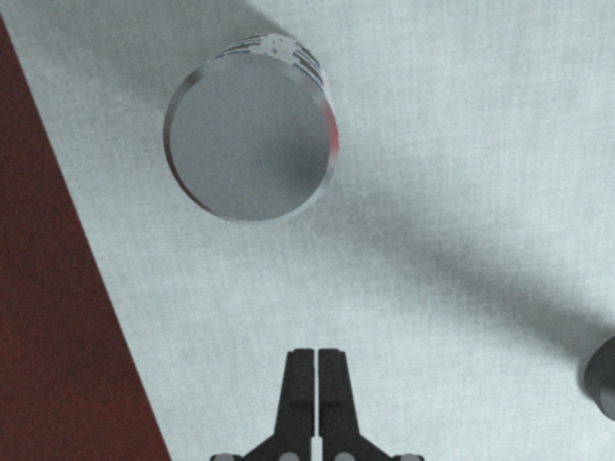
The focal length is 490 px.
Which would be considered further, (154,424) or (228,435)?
(154,424)

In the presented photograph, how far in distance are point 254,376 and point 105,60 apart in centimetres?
25.8

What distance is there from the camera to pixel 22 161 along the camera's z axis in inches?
38.87

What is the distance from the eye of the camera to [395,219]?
337 millimetres

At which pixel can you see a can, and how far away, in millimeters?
[254,132], 199 millimeters

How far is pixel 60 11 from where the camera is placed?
0.917 feet

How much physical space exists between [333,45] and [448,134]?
3.59 inches

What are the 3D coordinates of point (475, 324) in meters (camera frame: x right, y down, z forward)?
(0.129, 0.072, 0.375)

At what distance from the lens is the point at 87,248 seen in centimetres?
107.4

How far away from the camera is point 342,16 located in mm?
280

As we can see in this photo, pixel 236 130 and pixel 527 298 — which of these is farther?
pixel 527 298

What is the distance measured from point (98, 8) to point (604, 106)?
0.309 metres

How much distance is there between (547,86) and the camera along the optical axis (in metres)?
0.297

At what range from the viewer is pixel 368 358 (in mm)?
391

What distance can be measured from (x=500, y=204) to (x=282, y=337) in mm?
188

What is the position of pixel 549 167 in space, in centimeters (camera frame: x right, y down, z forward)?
(15.8, -4.1, 32.0)

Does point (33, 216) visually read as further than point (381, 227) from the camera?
Yes

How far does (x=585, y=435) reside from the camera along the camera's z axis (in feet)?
1.403
